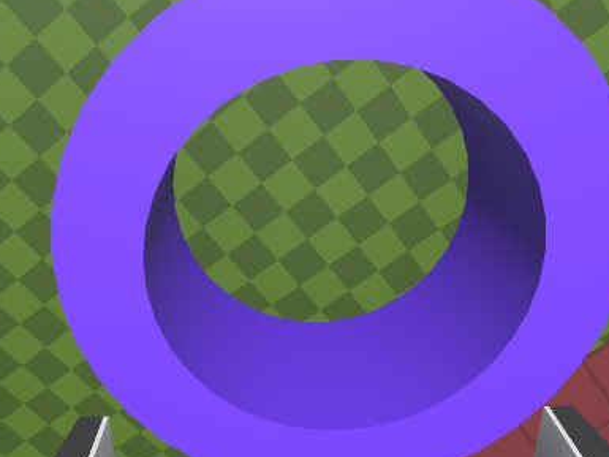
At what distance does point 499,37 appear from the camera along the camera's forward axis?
107 mm

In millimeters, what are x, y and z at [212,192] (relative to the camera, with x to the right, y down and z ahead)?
(-24, -9, 162)

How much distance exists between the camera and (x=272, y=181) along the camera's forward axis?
16.2 cm

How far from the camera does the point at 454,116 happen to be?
6.29 inches

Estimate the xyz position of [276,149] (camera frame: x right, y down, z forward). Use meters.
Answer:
(-0.007, -0.020, 0.159)

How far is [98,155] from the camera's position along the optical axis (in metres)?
0.108

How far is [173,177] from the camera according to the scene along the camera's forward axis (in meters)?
0.158

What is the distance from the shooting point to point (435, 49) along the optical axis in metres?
0.107

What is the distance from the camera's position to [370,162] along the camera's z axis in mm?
162

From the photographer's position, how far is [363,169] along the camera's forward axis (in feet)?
0.534

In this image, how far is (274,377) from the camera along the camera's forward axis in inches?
5.79
